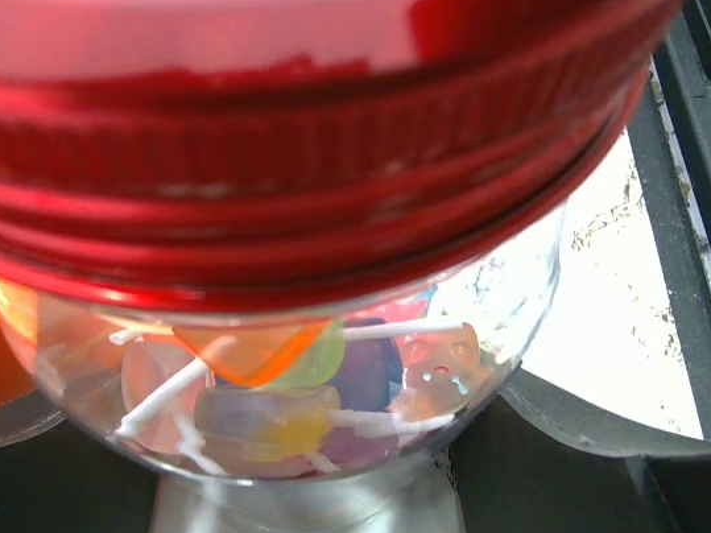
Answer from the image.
Question: Estimate the camera's range to pixel (151, 507). A rough figure will do.
Answer: ~107 millimetres

Question: At which pixel can you see the red lid, and how far away, in mm? It may not be in the frame, in which case answer "not visible".
Answer: (280, 116), 42 millimetres

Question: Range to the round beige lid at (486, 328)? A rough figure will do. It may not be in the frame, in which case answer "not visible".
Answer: not visible

